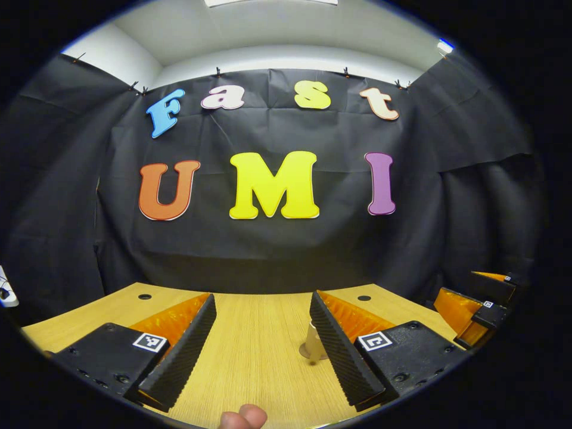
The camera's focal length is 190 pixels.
The spot at pixel (148,202) vs the spot at pixel (408,157), which is nearer the lens? Return JSON. -> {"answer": "spot at pixel (148,202)"}
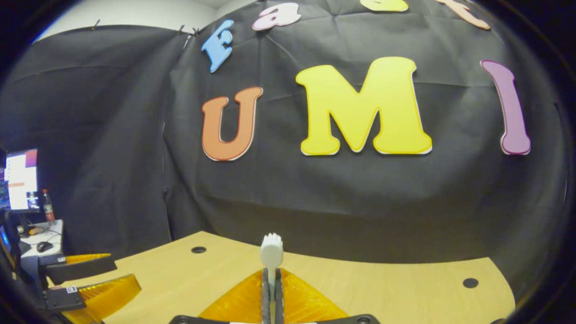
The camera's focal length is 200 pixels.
The spot at pixel (392,132) vs the spot at pixel (214,233), which is nearer the lens? Return JSON. -> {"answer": "spot at pixel (392,132)"}
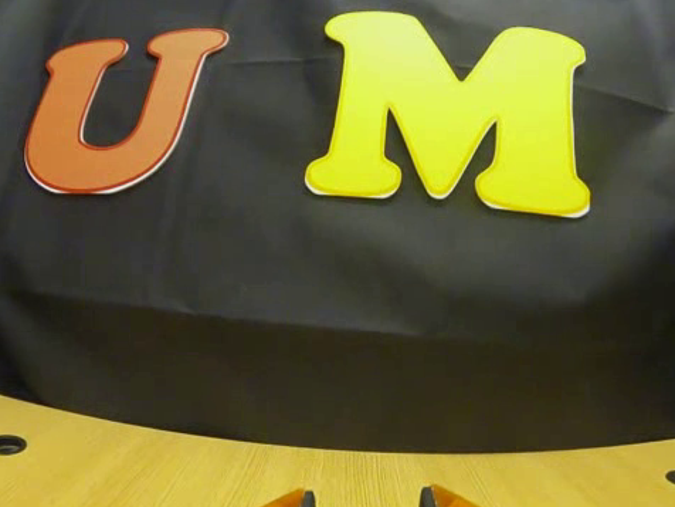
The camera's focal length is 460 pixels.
The spot at pixel (454,31) vs the spot at pixel (345,463), which is nearer the lens? Return JSON. -> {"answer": "spot at pixel (345,463)"}
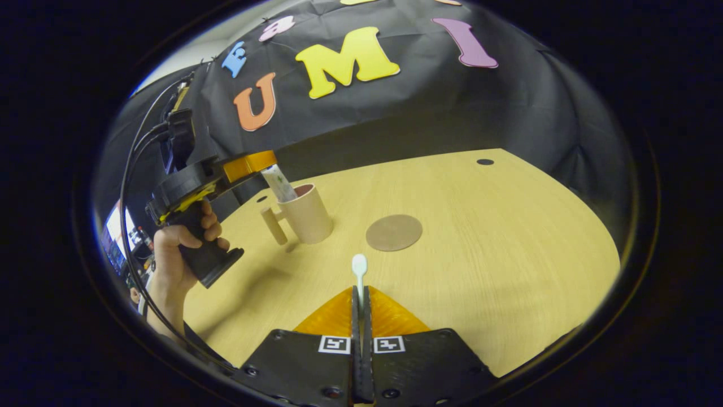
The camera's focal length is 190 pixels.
The spot at pixel (424,237) vs the spot at pixel (363,157), which is nearer the lens? Return JSON. -> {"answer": "spot at pixel (424,237)"}
